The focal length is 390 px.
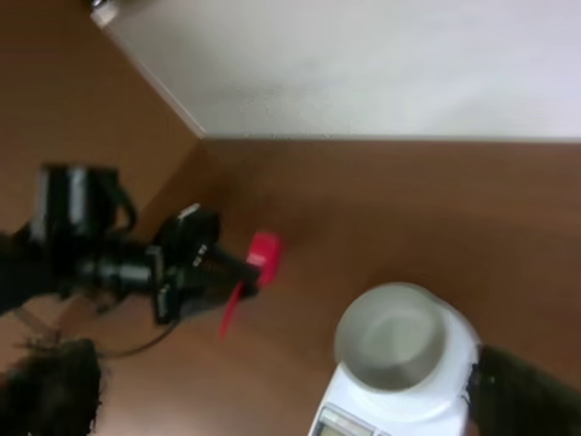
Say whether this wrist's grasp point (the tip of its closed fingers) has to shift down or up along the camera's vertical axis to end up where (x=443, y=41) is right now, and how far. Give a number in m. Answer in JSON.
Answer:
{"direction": "up", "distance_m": 0.271}

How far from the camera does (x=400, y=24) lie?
53.7 cm

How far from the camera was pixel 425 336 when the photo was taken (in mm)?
436

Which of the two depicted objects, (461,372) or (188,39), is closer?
(461,372)

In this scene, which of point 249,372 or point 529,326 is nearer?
point 529,326

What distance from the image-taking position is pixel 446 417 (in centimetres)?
39.5

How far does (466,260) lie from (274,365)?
301 mm

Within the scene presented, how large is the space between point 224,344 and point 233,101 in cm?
55.4

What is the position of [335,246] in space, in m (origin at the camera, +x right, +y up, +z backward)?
(0.074, -0.046, -0.638)

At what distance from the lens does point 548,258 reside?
0.461m

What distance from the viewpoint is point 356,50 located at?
61.2 cm

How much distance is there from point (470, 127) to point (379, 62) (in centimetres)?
17.7

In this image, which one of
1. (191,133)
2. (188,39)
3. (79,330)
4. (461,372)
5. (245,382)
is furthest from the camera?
(191,133)

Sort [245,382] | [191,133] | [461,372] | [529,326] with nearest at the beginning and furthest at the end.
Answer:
[461,372], [529,326], [245,382], [191,133]

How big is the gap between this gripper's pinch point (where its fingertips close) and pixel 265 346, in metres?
0.521

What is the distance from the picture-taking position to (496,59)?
1.663 ft

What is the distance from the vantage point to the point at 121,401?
2.202 feet

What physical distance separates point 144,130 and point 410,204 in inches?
29.21

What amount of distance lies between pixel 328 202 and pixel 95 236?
16.45 inches

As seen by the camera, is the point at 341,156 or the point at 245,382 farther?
the point at 341,156

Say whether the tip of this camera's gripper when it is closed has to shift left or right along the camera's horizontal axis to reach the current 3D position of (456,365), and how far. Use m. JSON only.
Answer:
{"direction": "right", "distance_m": 0.173}

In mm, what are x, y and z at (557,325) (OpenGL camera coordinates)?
(286, -115, -417)

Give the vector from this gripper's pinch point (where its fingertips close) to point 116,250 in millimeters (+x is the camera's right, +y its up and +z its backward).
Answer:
(-171, 3, -291)

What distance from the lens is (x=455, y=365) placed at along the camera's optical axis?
40.7 centimetres

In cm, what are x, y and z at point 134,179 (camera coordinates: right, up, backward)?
(-40.8, 10.0, -103.1)

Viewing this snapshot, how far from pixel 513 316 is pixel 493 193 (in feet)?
0.610

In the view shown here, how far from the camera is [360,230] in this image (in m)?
0.634
